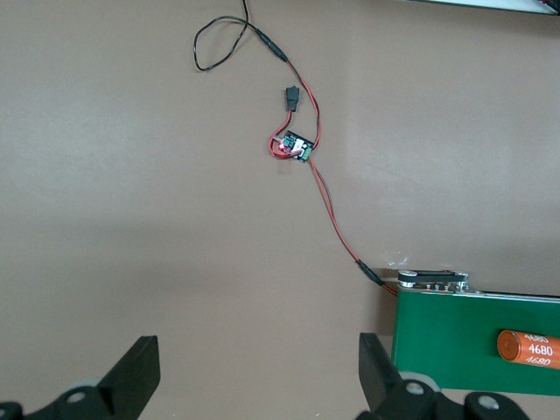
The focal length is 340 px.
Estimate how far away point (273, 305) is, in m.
0.58
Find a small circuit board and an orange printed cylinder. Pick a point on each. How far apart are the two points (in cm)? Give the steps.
Small circuit board: pixel (297, 146), depth ≈ 54.7 cm
Orange printed cylinder: pixel (528, 347), depth ≈ 48.4 cm
Offset in the image plane ≈ 44.8 cm
Depth offset = 54.7 - 48.4 = 6.3 cm
Distance = sqrt(offset in the image plane^2 + depth offset^2) = sqrt(44.8^2 + 6.3^2) = 45.2 cm
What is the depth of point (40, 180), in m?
0.55
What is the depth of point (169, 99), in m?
0.55
